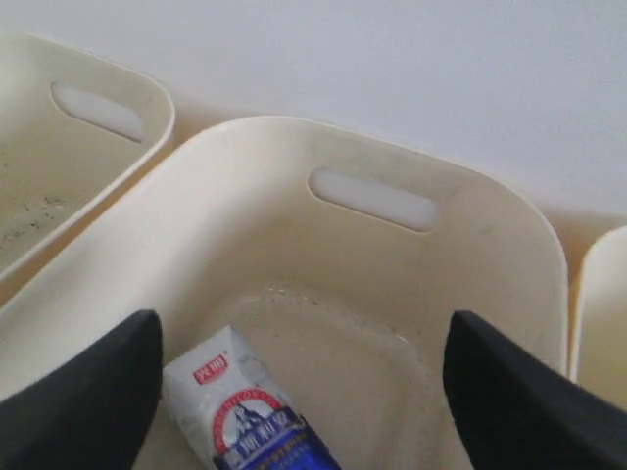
[INFO] the small blue-white carton @ <244, 412> horizontal side vs hand: left
[INFO] the small blue-white carton @ <244, 412> distance along gripper axis (metres): 0.082
[INFO] the square bin @ <392, 157> lateral side: right
